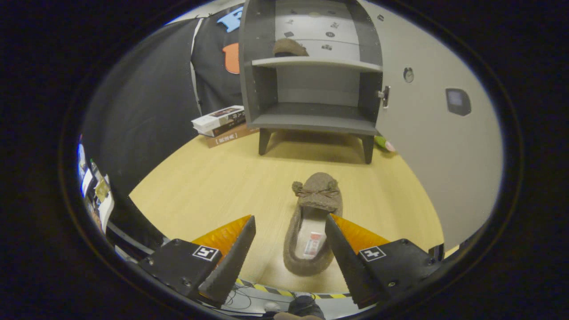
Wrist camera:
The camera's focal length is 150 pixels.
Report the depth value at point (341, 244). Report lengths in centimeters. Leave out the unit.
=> 10
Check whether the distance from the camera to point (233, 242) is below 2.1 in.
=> no
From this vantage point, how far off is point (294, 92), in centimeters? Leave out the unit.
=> 52
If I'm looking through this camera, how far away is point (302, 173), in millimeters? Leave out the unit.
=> 384
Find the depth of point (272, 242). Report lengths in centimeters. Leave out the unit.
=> 21
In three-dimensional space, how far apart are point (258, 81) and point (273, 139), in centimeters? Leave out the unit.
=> 28
